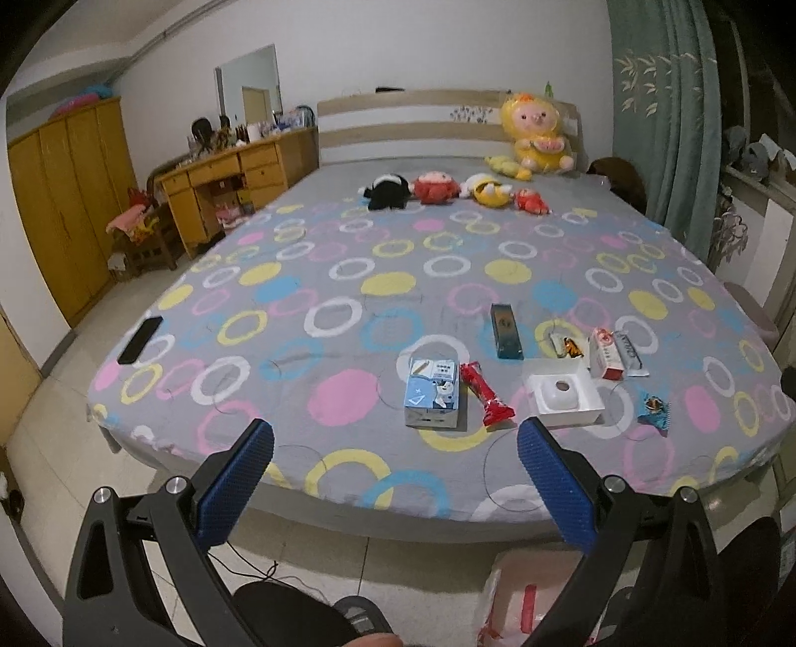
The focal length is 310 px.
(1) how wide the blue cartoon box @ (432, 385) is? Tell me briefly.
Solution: 0.063 m or so.
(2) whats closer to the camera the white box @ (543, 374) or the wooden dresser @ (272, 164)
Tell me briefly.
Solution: Pretty sure it's the white box.
